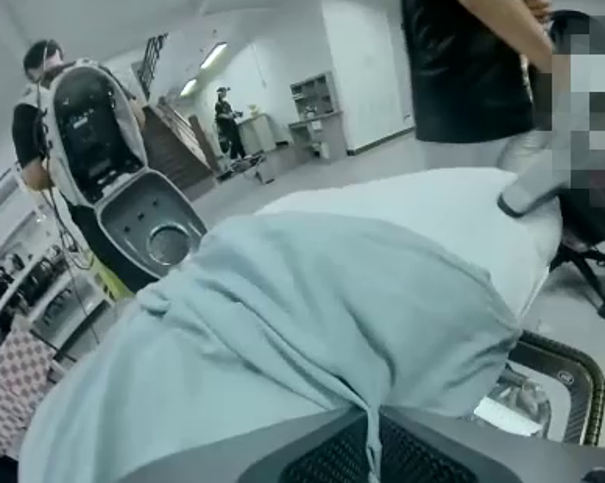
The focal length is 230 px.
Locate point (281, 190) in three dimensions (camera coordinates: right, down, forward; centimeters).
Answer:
(-28.9, -67.9, 329.7)

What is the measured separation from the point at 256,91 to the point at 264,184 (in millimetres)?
2280

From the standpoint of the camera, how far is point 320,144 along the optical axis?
370.2 centimetres

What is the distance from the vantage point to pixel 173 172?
17.558 ft

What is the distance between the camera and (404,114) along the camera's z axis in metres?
4.085

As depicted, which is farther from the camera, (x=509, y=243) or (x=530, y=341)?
(x=530, y=341)

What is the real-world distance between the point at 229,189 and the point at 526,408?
4078mm

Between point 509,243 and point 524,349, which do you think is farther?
point 524,349

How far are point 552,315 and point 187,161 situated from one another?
6705 mm

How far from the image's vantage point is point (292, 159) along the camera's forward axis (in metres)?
4.268

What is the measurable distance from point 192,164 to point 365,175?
14.804ft

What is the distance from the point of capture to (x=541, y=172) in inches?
4.12

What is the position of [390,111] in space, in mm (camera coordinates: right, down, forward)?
(1418, -2396, 3884)

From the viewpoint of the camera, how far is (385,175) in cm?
258.1

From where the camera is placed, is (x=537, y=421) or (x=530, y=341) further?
(x=530, y=341)

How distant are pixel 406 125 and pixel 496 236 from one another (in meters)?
4.980

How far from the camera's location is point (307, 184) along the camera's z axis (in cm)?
312.9

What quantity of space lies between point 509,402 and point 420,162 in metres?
2.984

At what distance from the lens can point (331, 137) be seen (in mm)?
3585

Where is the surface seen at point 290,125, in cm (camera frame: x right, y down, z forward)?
(-25.9, -195.5, 401.5)

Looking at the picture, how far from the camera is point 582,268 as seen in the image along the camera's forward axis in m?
0.620
